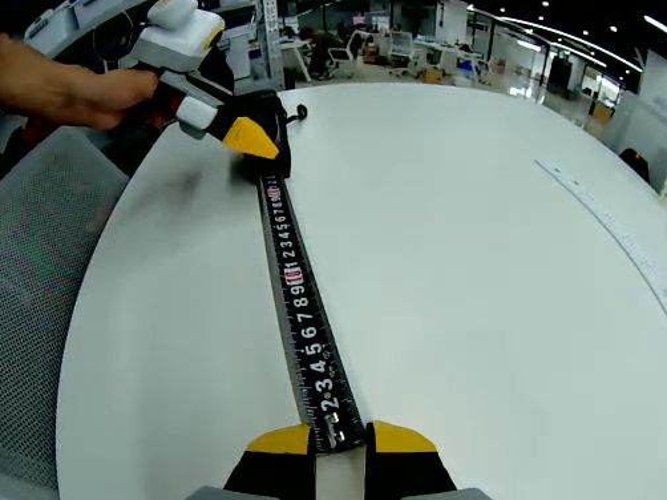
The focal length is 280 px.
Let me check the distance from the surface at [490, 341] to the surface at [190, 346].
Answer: The actual distance between the surface at [490, 341] and the surface at [190, 346] is close to 18.2 cm.
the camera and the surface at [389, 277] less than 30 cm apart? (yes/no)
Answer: Yes.
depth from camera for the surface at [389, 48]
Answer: The z-distance from the camera to the surface at [389, 48] is 359.9 cm.
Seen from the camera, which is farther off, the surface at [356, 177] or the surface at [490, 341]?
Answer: Between the surface at [356, 177] and the surface at [490, 341], the greater distance from the camera belongs to the surface at [356, 177].
